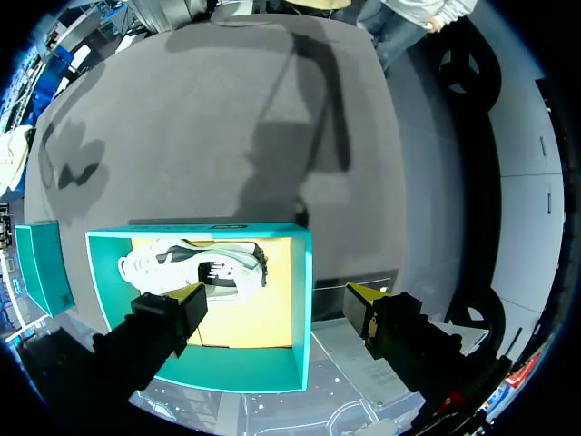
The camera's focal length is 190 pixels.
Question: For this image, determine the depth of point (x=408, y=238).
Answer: 39.5 centimetres

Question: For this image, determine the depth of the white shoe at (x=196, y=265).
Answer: 25.0 centimetres

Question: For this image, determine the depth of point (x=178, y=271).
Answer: 25.3 centimetres

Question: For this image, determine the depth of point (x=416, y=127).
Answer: 38.6 centimetres

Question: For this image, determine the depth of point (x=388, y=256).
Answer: 39.0 centimetres

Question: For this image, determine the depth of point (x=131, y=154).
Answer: 32.0 centimetres

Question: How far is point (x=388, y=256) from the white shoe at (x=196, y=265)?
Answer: 39.2 centimetres

